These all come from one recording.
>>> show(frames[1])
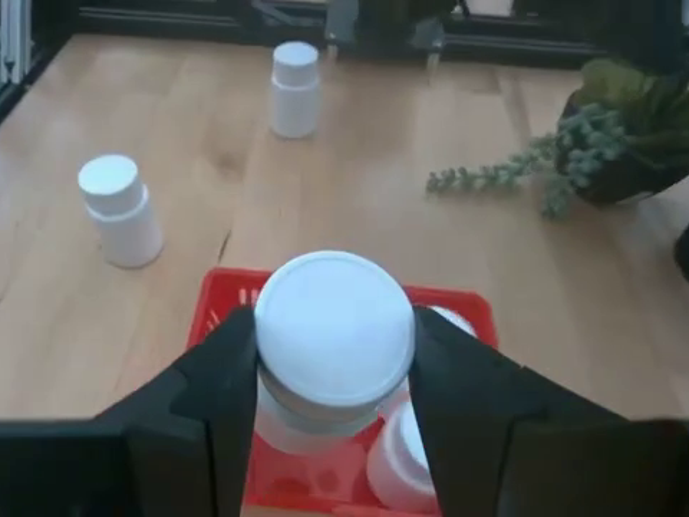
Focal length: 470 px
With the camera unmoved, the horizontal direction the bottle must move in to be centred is right.
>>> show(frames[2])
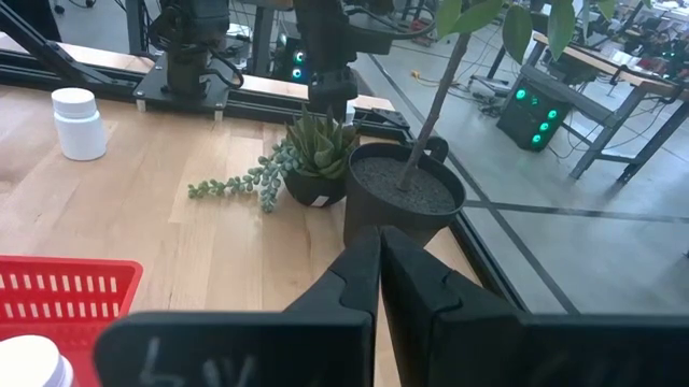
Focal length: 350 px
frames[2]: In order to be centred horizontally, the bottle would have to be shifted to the right.
